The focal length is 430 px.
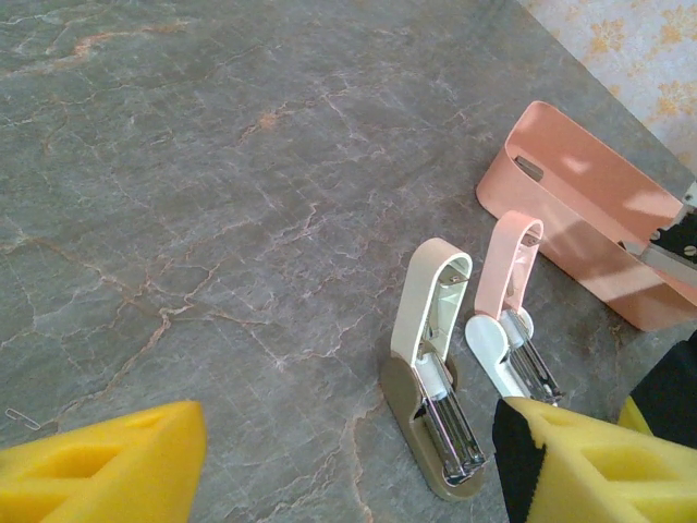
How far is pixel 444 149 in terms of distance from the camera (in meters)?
0.344

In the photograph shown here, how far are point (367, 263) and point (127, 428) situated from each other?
17.8cm

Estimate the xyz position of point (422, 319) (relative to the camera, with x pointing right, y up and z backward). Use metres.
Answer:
(0.032, -0.023, -0.174)

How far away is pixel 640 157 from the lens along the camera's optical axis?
507mm

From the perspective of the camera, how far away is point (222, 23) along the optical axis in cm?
32.3

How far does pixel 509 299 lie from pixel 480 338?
0.084ft

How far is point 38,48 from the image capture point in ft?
0.781

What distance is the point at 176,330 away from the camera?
0.595ft

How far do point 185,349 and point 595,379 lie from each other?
0.790 ft

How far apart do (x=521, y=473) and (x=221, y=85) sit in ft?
0.917

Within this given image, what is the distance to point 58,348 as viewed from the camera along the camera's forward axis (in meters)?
0.160

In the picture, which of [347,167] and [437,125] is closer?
[347,167]

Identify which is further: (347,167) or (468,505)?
(347,167)

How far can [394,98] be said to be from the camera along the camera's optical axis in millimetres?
358

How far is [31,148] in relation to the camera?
0.202m

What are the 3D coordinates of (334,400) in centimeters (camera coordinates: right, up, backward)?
(-0.4, -6.2, -19.1)

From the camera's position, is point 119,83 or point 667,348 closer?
point 119,83
